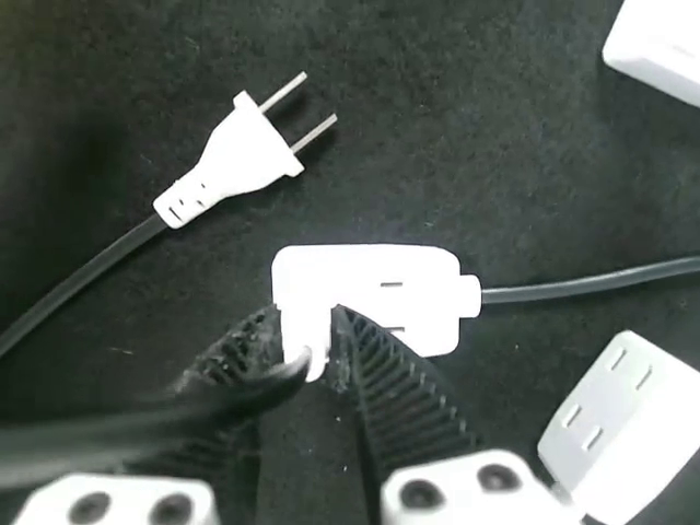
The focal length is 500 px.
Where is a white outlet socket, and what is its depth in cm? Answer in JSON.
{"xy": [366, 294], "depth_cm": 13.8}
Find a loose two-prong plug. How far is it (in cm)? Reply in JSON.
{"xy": [236, 152], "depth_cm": 12.5}
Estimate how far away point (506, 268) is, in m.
0.146
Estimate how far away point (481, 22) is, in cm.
13.2
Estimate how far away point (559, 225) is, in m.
0.145
